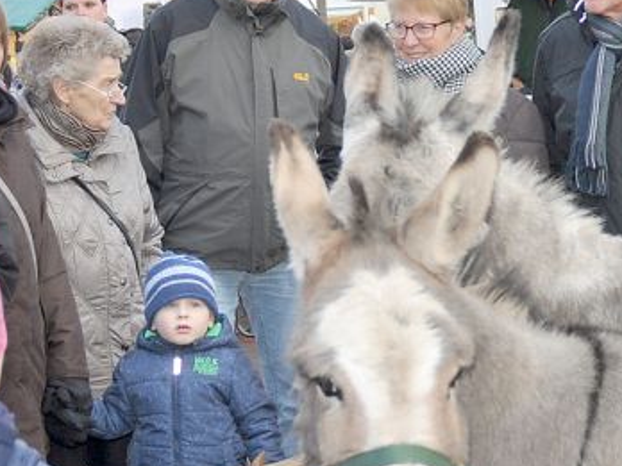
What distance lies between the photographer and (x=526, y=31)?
33.6ft

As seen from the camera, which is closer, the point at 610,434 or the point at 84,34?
the point at 610,434

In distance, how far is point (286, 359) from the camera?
113 inches

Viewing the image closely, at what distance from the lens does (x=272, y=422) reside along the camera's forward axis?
5.06 metres

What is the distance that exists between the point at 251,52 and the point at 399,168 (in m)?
1.67

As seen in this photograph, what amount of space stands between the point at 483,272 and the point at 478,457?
1040mm

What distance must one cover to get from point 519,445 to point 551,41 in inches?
106

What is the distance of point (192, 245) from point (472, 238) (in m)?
2.79

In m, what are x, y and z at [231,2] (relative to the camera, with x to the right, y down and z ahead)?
(-0.31, -0.92, 5.54)

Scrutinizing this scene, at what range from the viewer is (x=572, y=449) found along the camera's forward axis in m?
2.85

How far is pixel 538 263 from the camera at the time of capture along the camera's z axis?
3971 millimetres

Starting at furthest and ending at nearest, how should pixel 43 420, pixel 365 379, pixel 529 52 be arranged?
pixel 529 52 → pixel 43 420 → pixel 365 379

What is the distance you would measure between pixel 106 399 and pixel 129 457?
9.1 inches

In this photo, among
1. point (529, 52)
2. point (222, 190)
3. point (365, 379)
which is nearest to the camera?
point (365, 379)

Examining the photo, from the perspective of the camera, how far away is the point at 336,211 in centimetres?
305

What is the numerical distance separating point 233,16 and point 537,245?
2057 millimetres

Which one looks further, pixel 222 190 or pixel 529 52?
pixel 529 52

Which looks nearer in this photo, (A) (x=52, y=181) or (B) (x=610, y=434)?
(B) (x=610, y=434)

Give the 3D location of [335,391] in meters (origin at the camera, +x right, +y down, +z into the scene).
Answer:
(0.05, 0.31, 2.66)

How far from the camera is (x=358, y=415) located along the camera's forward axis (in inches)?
102

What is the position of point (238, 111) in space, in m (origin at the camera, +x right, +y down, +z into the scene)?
(-0.28, -0.48, 5.48)

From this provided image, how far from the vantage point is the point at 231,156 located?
216 inches

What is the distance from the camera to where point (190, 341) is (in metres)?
4.92
